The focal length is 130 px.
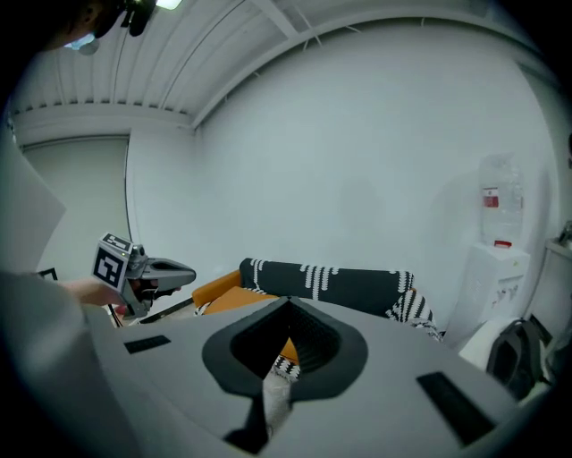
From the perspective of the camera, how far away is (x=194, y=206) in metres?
1.729

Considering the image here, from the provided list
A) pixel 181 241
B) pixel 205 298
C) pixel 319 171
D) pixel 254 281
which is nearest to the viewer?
pixel 319 171

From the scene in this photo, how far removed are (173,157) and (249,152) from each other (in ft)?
4.285

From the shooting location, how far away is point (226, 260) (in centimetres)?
169.7

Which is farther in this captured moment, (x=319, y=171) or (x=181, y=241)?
(x=181, y=241)

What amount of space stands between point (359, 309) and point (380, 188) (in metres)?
0.793

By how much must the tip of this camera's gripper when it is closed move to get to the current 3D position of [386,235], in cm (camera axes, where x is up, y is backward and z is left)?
(1.5, -63.1, -62.3)

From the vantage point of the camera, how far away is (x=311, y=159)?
0.932 meters

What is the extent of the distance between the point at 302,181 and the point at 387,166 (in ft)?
1.939

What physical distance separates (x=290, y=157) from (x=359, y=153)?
20.60 inches

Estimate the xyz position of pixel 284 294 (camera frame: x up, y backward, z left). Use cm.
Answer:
(-56.5, -110.5, 2.9)

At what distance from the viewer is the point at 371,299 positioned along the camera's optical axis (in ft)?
2.421

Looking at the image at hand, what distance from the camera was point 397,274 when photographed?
27.13 inches

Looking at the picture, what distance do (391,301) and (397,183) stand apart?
725 mm

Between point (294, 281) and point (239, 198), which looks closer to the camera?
point (294, 281)

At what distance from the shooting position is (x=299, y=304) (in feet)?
0.302

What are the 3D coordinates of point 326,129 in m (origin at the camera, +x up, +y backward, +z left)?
(0.725, -0.827, -0.279)

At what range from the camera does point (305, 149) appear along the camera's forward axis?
94.4 cm

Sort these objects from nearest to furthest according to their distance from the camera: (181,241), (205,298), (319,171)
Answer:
(319,171)
(205,298)
(181,241)

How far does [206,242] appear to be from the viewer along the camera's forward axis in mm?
1843

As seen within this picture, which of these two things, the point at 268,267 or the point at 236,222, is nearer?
the point at 268,267

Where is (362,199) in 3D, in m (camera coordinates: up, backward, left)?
(0.189, -0.790, -0.475)

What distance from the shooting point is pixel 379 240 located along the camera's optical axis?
76.5 centimetres

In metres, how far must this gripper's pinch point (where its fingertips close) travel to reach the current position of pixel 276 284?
1.149

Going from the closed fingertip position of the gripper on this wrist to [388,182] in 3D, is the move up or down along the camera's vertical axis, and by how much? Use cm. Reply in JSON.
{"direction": "up", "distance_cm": 33.6}

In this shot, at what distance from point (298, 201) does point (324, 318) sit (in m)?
1.010

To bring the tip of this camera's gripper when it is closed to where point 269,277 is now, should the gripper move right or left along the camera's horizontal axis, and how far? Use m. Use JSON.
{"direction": "left", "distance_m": 0.166}
